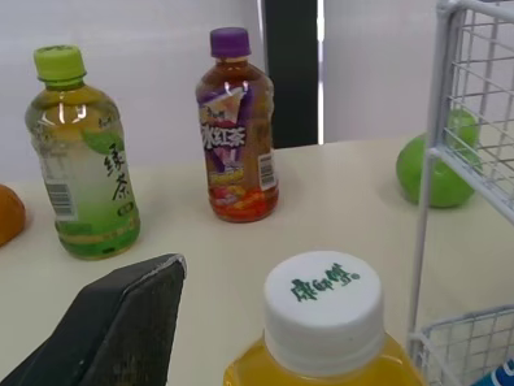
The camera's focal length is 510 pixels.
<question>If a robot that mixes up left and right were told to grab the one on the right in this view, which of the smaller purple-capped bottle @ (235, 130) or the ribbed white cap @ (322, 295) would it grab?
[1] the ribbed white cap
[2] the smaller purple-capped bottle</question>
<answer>[2] the smaller purple-capped bottle</answer>
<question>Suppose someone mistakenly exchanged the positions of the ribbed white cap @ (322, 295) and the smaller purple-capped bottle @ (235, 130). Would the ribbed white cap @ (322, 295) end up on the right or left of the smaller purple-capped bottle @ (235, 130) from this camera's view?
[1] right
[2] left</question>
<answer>[2] left</answer>
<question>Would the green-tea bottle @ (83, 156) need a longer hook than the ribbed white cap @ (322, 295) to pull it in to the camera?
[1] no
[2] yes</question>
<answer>[2] yes</answer>
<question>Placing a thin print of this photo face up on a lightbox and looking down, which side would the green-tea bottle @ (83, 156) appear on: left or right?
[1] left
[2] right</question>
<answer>[1] left</answer>
